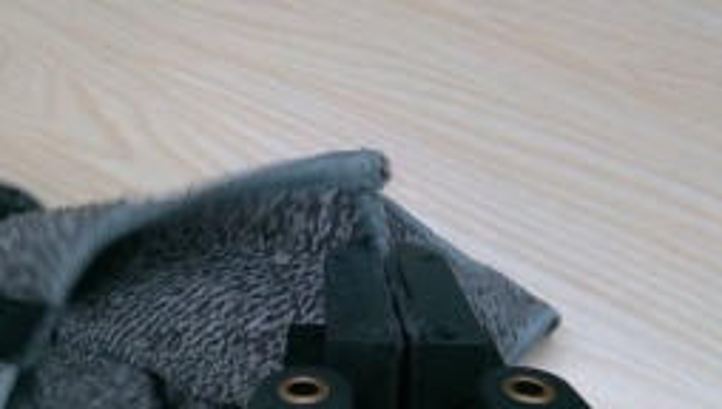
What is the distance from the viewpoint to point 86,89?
0.318m

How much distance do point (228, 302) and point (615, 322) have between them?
143 millimetres

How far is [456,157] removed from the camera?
0.285m

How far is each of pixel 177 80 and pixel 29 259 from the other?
0.165 metres

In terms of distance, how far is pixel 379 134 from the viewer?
0.295 m

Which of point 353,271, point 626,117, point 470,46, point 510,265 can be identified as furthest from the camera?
point 470,46

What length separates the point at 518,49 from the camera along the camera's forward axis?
0.338m

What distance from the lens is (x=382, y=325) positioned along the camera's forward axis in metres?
0.081

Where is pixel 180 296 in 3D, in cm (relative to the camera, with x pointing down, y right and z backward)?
(2.8, -5.5, -18.3)

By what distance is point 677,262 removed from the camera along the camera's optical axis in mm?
248

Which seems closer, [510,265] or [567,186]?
[510,265]

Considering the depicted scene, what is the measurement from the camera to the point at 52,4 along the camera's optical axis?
1.215ft

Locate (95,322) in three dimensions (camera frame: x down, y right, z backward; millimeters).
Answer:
(38, -85, -192)

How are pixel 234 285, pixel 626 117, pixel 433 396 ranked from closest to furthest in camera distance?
pixel 433 396 → pixel 234 285 → pixel 626 117

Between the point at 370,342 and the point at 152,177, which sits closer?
the point at 370,342

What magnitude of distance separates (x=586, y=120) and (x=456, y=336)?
24.8cm

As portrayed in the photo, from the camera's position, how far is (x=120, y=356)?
19.2 cm

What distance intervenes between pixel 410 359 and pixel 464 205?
0.634 feet

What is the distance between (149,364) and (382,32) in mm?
230

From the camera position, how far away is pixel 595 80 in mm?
322

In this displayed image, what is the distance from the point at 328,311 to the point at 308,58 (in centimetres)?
26.6

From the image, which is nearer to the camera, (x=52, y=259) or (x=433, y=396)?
(x=433, y=396)

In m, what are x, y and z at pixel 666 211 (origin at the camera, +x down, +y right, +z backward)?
(0.003, 0.127, -0.265)
